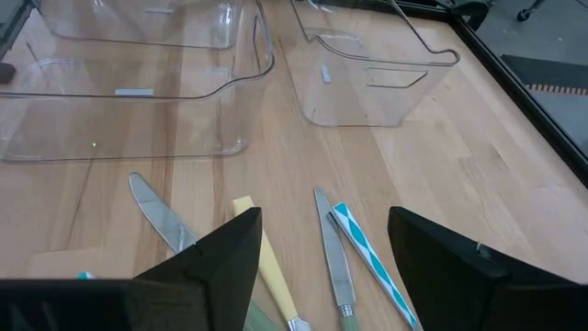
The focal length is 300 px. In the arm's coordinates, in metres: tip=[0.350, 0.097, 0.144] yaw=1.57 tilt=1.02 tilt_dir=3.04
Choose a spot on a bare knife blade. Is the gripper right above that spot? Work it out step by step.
Bare knife blade: pixel (166, 222)
Spot straight below the gripper: (277, 307)
Offset right in the image: about -0.097 m
Offset up in the image: about 0.064 m
Image right, in the arm's axes = (cos(yaw), sin(yaw)) = (cos(1.57), sin(1.57)) = (0.001, 1.000)
Image up, in the arm's axes = (-sin(yaw), cos(yaw)) = (-1.000, 0.001)
Move = offset right * image right + offset up * image up = -0.097 * (0.001, 1.000) + 0.064 * (-1.000, 0.001) = (-0.064, -0.097) m
New position = tip + move = (0.350, 0.097) + (-0.064, -0.097) = (0.286, 0.000) m
Length of the move = sqrt((-0.064)^2 + (-0.097)^2) = 0.116 m
Lined up (within 0.02 m)? 0.116 >= 0.02, so no
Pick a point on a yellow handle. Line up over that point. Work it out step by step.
Yellow handle: pixel (270, 270)
Spot straight below the gripper: (277, 307)
Offset right in the image: about -0.007 m
Offset up in the image: about 0.028 m
Image right, in the arm's axes = (cos(yaw), sin(yaw)) = (cos(1.57), sin(1.57)) = (0.001, 1.000)
Image up, in the arm's axes = (-sin(yaw), cos(yaw)) = (-1.000, 0.001)
Move = offset right * image right + offset up * image up = -0.007 * (0.001, 1.000) + 0.028 * (-1.000, 0.001) = (-0.028, -0.007) m
New position = tip + move = (0.350, 0.097) + (-0.028, -0.007) = (0.322, 0.090) m
Length of the move = sqrt((-0.028)^2 + (-0.007)^2) = 0.029 m
Lined up already (within 0.02 m)? 0.029 >= 0.02, so no
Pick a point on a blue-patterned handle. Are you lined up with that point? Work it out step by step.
Blue-patterned handle: pixel (342, 211)
Spot straight below the gripper: (277, 307)
Offset right in the image: about 0.059 m
Offset up in the image: about 0.087 m
Image right, in the arm's axes = (cos(yaw), sin(yaw)) = (cos(1.57), sin(1.57)) = (0.001, 1.000)
Image up, in the arm's axes = (-sin(yaw), cos(yaw)) = (-1.000, 0.001)
Move = offset right * image right + offset up * image up = 0.059 * (0.001, 1.000) + 0.087 * (-1.000, 0.001) = (-0.087, 0.059) m
New position = tip + move = (0.350, 0.097) + (-0.087, 0.059) = (0.263, 0.156) m
Length of the move = sqrt((-0.087)^2 + 0.059^2) = 0.105 m
Lined up (within 0.02 m)? 0.105 >= 0.02, so no
